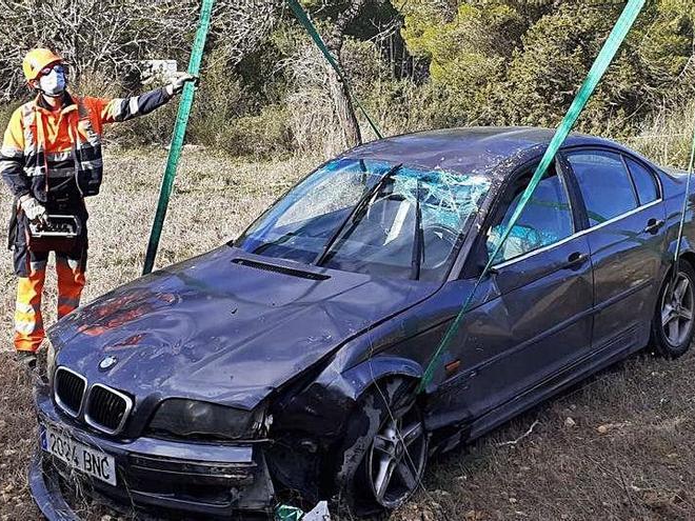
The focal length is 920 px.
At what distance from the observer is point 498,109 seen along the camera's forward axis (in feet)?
54.3

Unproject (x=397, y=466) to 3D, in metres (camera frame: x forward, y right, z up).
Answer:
(3.90, 0.21, -0.88)

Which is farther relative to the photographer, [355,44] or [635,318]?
[355,44]

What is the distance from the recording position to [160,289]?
14.3 feet

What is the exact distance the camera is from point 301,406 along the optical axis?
353 cm

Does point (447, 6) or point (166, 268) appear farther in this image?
point (447, 6)

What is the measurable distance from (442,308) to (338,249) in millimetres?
699

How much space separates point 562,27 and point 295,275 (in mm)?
12876

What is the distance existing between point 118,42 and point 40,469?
16.3 meters

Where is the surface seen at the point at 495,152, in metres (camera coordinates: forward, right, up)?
(4.81, 0.78, 0.57)

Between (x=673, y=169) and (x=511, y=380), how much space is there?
8.82 feet

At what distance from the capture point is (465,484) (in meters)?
4.15

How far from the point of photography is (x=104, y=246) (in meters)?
8.61

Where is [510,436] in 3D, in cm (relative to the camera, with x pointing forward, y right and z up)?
(464, 82, -89)

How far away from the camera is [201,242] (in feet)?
28.6

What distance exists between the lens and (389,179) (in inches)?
188

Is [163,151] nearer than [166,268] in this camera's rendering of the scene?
No

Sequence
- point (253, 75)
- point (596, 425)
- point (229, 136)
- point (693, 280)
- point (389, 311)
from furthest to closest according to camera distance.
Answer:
1. point (253, 75)
2. point (229, 136)
3. point (693, 280)
4. point (596, 425)
5. point (389, 311)

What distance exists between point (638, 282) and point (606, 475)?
1425 mm

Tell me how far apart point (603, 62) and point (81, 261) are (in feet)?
11.2

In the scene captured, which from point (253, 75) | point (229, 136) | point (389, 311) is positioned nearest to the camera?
point (389, 311)

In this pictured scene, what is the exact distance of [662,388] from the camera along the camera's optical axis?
17.2 ft

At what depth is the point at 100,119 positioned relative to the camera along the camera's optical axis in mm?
5571
